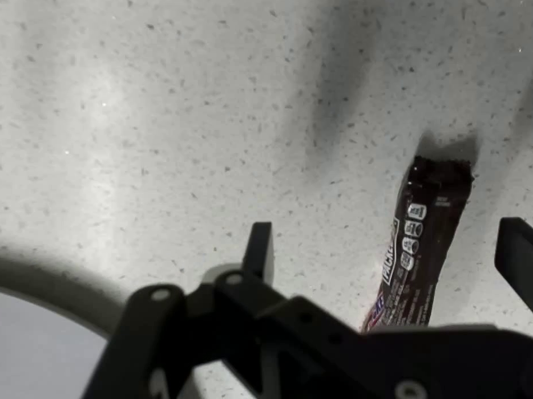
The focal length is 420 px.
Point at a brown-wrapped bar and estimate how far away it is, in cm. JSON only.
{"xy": [438, 180], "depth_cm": 19.1}
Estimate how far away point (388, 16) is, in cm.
17.7
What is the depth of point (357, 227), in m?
0.218
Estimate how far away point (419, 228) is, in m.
0.192
